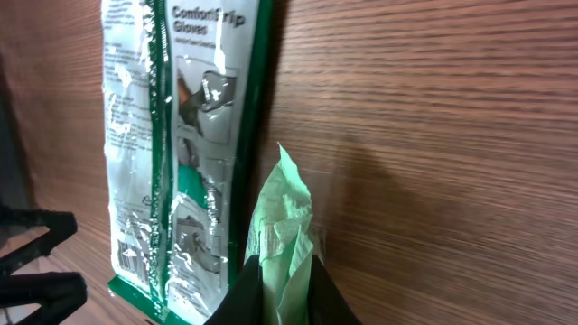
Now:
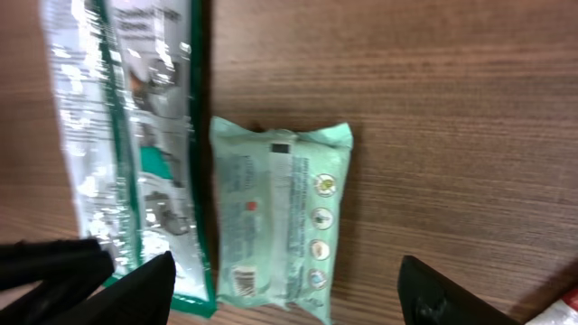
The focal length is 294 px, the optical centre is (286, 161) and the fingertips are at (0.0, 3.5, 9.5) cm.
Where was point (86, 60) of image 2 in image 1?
[137, 60]
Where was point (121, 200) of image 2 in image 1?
[154, 217]
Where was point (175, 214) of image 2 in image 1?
[208, 248]
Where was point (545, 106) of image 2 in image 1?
out of view
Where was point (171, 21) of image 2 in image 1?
[231, 25]
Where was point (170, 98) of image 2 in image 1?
[219, 118]
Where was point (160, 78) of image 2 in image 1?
[211, 94]
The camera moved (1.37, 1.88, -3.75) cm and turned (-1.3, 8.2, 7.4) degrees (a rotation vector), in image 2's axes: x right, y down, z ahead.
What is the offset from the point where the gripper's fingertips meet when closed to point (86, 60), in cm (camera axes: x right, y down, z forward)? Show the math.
In image 1: (137, 60)
Lens distortion: small, but the parallax is too slight for a reliable depth
Estimated depth ≈ 20.5 cm
Right of the camera ≈ -14.1 cm
Down from the camera ≈ -7.2 cm
Offset = (right, down, depth) − fingertips = (-14.1, -7.2, 20.5) − (0.0, 3.5, 9.5) = (-14.1, -10.7, 11.0) cm
Between the fingers? no
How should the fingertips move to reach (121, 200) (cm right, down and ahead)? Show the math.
In image 1: (154, 217)
Lens distortion: small
Corrected for the turn = (154, 217) rotated by (1.3, -8.2, -7.4) degrees = (109, 235)
Disparity in y = 235 − 200 = 35 px
Pixels from centre = 235 − 161 = 74 px
Depth = (focal length × move down − pixels from centre × move ahead) ÷ disparity = (294 × 1.88 − 74 × (-3.75)) ÷ 35 = (552.72 − (-277.5)) ÷ 35 = 830.22 ÷ 35 = 23.7 cm
Right of the camera = (x − centre x) × depth ÷ focal length = (121 − 286) × 23.7 ÷ 294 = -13.3 cm
Down from the camera = (y − centre y) × depth ÷ focal length = (200 − 161) × 23.7 ÷ 294 = 3.1 cm
Offset = (right, down, depth) − fingertips = (-13.3, 3.1, 23.7) − (0.0, 3.5, 9.5) = (-13.3, -0.4, 14.2) cm
Between the fingers? no
